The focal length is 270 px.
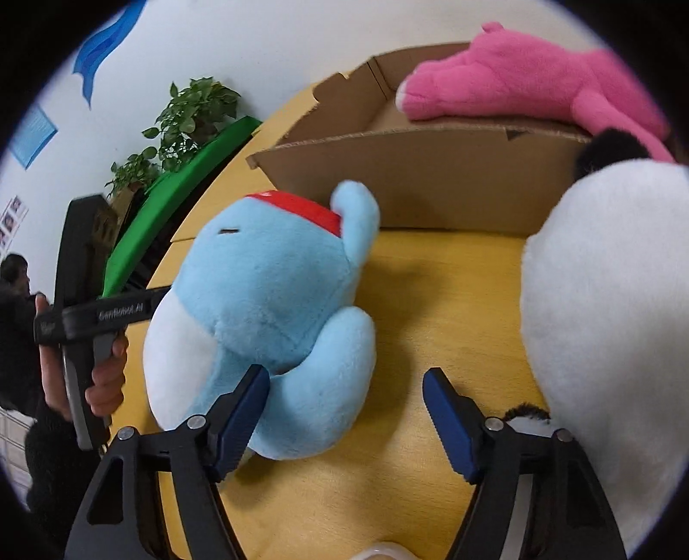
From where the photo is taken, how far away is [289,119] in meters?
0.47

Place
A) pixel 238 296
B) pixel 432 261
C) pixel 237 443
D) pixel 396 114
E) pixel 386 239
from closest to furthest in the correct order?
pixel 237 443 < pixel 238 296 < pixel 432 261 < pixel 386 239 < pixel 396 114

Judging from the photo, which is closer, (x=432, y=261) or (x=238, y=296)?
(x=238, y=296)

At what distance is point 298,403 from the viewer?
3.82 inches

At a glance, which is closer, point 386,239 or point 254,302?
point 254,302

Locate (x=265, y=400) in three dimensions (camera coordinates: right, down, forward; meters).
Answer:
(-0.034, 0.043, 0.100)

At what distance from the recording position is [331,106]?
0.21 meters

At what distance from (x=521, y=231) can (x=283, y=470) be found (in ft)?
0.66

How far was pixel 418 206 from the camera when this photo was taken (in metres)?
0.15

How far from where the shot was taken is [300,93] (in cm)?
62.2

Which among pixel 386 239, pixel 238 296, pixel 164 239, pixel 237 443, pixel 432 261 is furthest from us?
pixel 164 239

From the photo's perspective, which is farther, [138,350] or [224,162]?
[224,162]

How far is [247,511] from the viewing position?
11.9 cm

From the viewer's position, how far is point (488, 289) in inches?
5.26

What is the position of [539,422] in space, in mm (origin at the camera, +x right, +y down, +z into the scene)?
(85, 55, 83)

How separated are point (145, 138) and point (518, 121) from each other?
1.99m

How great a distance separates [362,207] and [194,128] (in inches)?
44.41

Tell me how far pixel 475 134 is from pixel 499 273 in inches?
3.18

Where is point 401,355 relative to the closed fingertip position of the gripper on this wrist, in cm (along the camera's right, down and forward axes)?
(2.9, -0.6, 0.8)

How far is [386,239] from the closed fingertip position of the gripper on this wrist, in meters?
0.10

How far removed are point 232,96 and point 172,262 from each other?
0.93 meters

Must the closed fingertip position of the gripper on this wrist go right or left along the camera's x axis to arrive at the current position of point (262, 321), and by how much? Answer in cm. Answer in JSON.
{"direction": "left", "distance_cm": 3.5}

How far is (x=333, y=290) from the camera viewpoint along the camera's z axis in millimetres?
118

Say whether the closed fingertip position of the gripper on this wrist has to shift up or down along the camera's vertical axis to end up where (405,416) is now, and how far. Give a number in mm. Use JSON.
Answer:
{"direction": "down", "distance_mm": 22}

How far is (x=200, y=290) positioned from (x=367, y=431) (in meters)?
0.10

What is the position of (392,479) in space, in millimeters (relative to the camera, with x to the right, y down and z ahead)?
(22, 88, 105)

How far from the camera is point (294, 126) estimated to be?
0.18m
